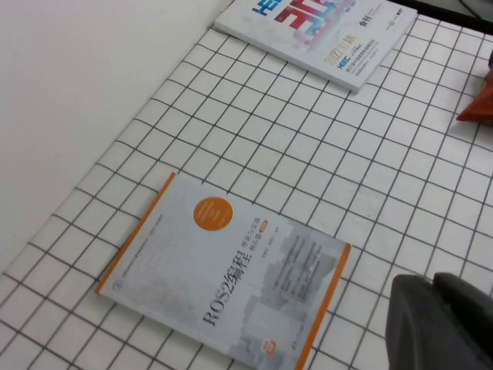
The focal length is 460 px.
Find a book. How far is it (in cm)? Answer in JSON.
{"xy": [235, 275], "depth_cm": 56.9}
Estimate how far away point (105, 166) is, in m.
0.675
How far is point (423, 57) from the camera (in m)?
0.807
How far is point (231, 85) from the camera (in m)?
0.766
